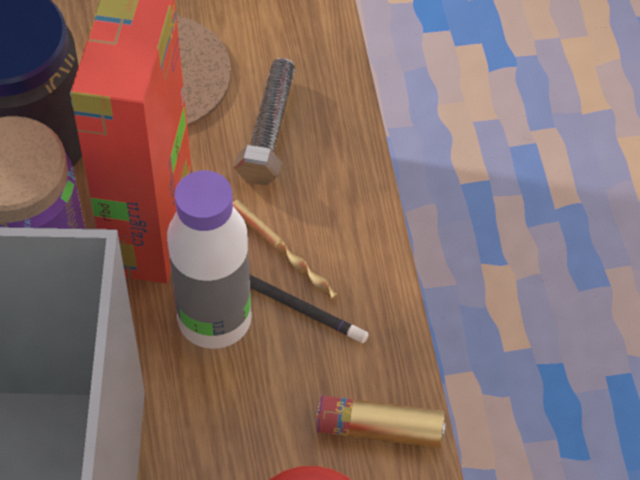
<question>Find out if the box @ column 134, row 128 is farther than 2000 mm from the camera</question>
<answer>no</answer>
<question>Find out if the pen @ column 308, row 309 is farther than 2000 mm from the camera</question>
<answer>no</answer>
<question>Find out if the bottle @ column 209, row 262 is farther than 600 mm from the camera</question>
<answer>yes</answer>
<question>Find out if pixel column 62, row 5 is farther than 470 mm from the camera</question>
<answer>yes</answer>
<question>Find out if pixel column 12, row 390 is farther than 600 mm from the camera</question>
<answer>yes</answer>
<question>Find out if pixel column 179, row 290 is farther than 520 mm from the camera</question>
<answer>yes</answer>
